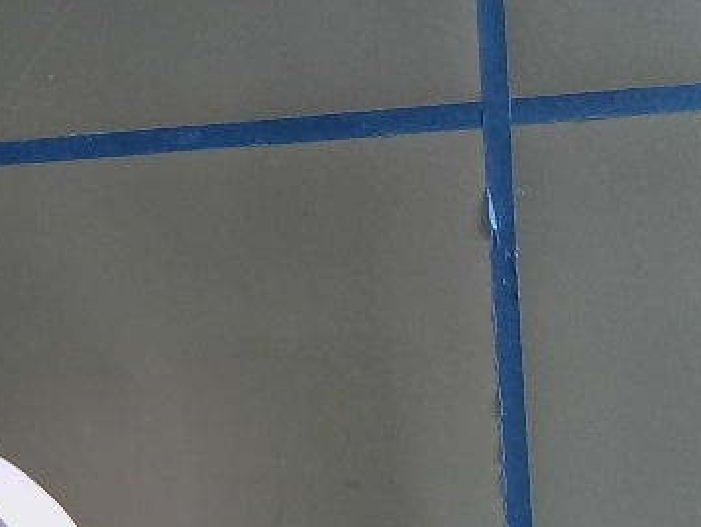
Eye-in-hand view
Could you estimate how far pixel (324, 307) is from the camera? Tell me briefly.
In camera coordinates, pixel (324, 307) has a depth of 35.6cm.
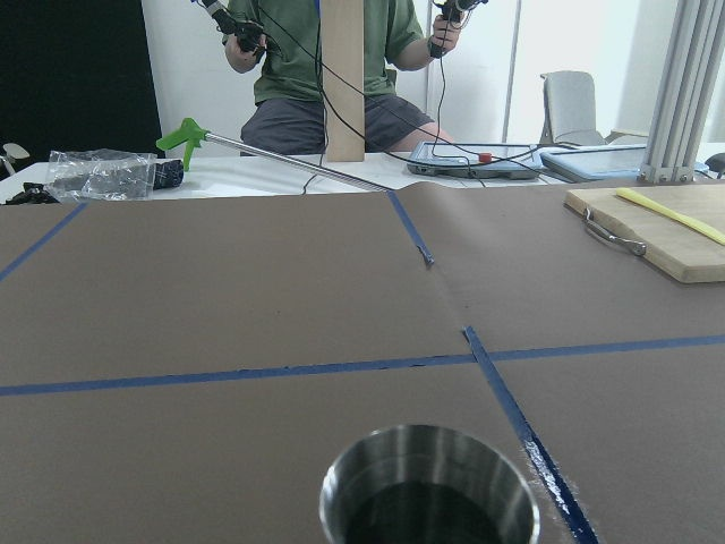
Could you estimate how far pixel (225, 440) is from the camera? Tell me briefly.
In camera coordinates, pixel (225, 440) has a depth of 29.8cm.
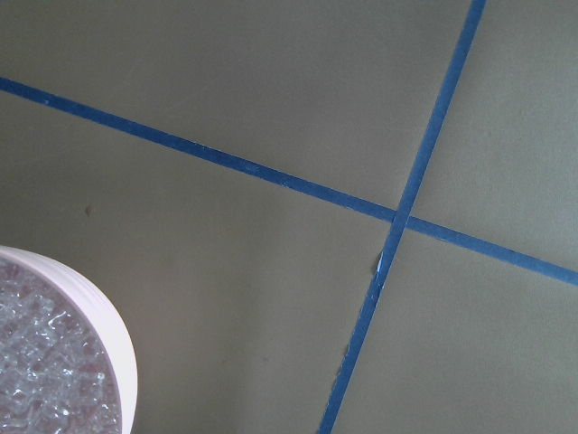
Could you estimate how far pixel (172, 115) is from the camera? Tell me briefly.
In camera coordinates, pixel (172, 115) has a depth of 32.3cm.
